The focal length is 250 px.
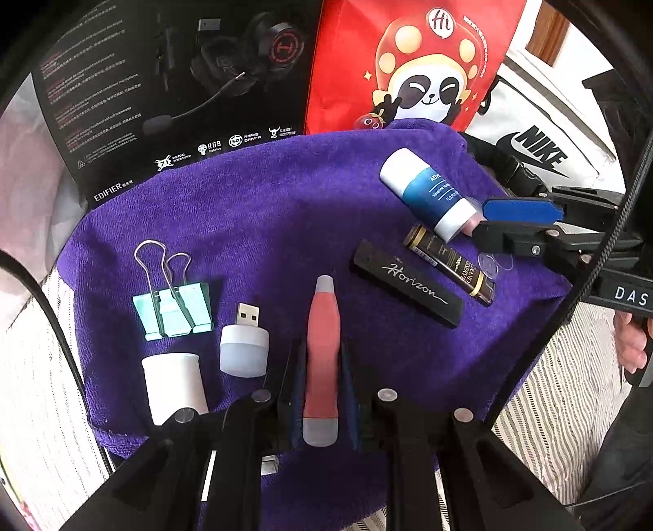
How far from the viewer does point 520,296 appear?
0.17 m

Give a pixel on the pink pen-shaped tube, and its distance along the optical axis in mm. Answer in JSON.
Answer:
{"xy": [322, 351], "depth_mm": 118}

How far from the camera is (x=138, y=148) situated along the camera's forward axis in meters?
0.13

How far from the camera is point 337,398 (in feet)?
0.36

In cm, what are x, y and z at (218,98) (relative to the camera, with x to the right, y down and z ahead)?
(-7.6, -13.5, 13.5)

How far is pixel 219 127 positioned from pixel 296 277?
0.452ft

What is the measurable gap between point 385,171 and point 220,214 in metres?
0.12

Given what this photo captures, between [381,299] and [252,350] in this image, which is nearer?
[252,350]

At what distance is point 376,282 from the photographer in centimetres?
14.5

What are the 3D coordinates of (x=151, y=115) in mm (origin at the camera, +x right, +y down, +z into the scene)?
(-121, -119, 116)

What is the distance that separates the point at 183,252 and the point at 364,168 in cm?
15.2

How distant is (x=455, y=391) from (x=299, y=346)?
0.10 metres

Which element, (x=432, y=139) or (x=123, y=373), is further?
(x=432, y=139)

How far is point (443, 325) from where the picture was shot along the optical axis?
0.479ft

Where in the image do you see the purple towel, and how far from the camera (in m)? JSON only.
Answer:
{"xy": [265, 204], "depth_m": 0.163}

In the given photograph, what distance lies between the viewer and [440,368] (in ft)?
0.44

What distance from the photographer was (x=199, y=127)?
0.485 feet

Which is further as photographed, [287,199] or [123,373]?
[287,199]

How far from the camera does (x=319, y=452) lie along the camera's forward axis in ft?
0.34
